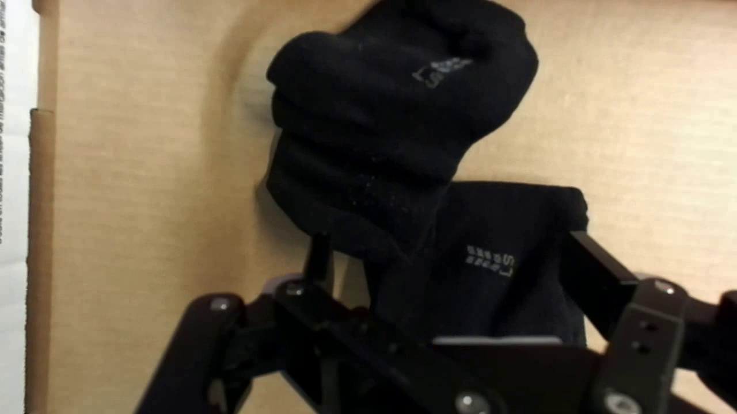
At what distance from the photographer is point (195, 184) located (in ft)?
0.662

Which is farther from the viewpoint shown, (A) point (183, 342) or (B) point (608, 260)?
(B) point (608, 260)

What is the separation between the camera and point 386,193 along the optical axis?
18.2 cm

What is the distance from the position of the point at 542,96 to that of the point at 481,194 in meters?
0.053

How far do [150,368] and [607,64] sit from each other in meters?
0.263

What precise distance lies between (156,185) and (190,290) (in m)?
0.054

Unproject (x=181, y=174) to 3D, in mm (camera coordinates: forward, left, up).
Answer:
(201, 90, 16)

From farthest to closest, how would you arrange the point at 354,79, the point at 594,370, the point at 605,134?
the point at 605,134, the point at 354,79, the point at 594,370

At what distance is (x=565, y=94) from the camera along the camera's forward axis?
0.194m

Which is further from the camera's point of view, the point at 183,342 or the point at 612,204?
the point at 612,204

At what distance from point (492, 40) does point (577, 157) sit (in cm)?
7.3

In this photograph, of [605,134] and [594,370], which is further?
[605,134]

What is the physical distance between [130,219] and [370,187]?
118 mm

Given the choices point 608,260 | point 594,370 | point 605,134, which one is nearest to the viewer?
point 594,370

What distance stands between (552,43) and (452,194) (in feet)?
0.267

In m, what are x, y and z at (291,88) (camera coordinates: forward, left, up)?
(0.169, 0.032, 0.048)

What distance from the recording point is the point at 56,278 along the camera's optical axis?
207 mm

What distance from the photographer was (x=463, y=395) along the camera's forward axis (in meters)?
0.071

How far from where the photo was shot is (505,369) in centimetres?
8.8

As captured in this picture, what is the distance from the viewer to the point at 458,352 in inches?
3.60

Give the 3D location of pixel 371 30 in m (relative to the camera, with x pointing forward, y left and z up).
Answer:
(0.181, 0.000, 0.076)

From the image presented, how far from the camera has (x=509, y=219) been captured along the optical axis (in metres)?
0.194

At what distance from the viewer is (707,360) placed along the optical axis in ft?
0.372
